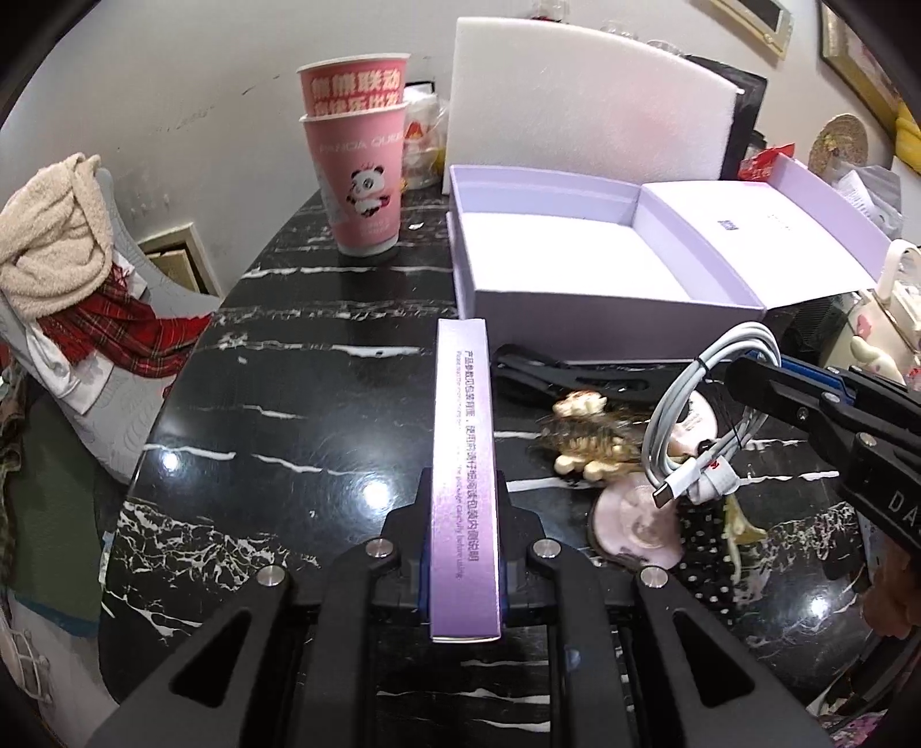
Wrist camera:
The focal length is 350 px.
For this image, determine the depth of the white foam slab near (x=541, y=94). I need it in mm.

278

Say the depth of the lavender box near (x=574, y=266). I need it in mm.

284

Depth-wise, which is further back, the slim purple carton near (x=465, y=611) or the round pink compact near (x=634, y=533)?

round pink compact

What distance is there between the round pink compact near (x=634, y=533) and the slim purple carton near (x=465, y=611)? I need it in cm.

11

